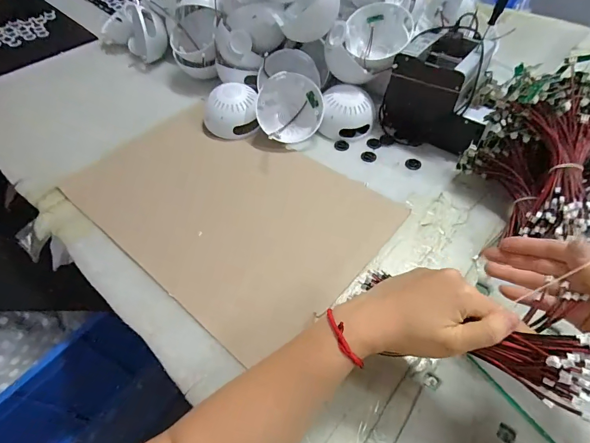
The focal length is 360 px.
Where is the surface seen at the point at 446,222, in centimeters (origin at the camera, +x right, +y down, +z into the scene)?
(22.1, 0.1, 52.2)

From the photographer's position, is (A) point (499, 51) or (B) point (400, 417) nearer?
(B) point (400, 417)

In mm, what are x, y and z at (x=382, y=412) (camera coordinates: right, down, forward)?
(92, 202, 378)

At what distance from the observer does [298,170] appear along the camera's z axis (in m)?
0.600

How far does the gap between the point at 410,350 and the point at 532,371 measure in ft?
0.289

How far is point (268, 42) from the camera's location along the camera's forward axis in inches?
24.79

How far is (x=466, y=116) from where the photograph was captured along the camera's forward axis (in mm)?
566

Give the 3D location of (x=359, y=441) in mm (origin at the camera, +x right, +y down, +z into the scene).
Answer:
(65, 222, 363)

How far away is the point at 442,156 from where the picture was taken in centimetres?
60.0

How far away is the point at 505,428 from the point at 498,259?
0.175 m

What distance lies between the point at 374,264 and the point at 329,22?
1.327 feet

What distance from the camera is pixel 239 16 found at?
612 mm

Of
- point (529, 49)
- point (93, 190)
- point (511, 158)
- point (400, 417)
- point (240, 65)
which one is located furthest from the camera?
point (529, 49)

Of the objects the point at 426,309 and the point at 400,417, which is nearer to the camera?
the point at 426,309

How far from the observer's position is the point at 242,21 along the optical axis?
610mm

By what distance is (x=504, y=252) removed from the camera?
36.4 centimetres

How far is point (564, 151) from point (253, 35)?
19.68 inches

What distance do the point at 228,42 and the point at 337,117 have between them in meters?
0.231

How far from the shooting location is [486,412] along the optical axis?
37.9 cm

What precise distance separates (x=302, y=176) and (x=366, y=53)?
26.0 cm

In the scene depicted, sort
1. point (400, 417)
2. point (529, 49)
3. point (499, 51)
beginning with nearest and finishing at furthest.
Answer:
point (400, 417) → point (499, 51) → point (529, 49)

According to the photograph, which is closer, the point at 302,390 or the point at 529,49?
the point at 302,390

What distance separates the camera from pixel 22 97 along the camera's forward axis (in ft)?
2.112
